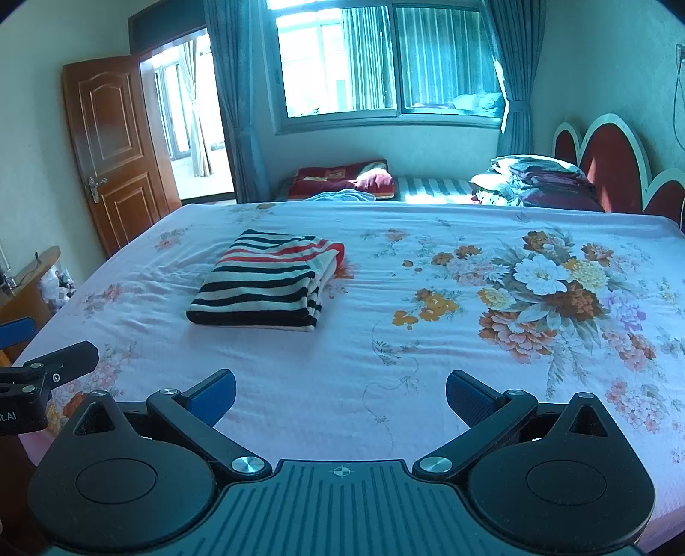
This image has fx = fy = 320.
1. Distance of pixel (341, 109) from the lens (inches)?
81.9 in.
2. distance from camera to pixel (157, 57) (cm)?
280.4 cm.
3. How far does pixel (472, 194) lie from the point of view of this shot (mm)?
1744 mm.
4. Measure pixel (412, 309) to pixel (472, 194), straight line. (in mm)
1544 mm.
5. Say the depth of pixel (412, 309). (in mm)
502 mm.
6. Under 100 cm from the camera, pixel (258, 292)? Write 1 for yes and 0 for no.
1
